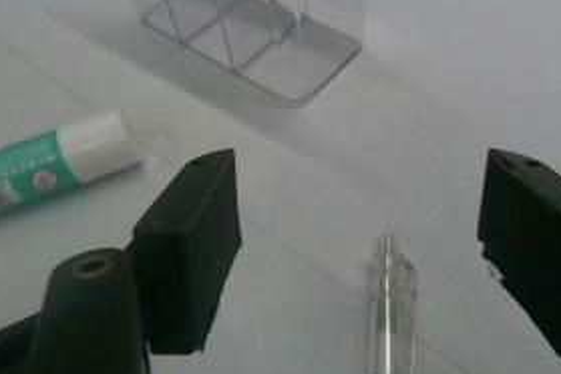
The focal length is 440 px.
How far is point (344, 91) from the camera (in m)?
0.218
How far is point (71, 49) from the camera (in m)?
0.249
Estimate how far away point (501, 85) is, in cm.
21.6
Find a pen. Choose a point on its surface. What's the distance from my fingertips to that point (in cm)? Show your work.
Where the fingertips would meet: at (355, 181), depth: about 11.2 cm
Pen: at (395, 272), depth: about 16.3 cm
Ahead = object depth - fingertip depth = 16.3 - 11.2 = 5.1 cm
Right of the fingertips: about 1.9 cm
Down from the fingertips: about 3.7 cm
Distance = sqrt(ahead^2 + right^2 + down^2) = sqrt(5.1^2 + 1.9^2 + 3.7^2) = 6.6 cm
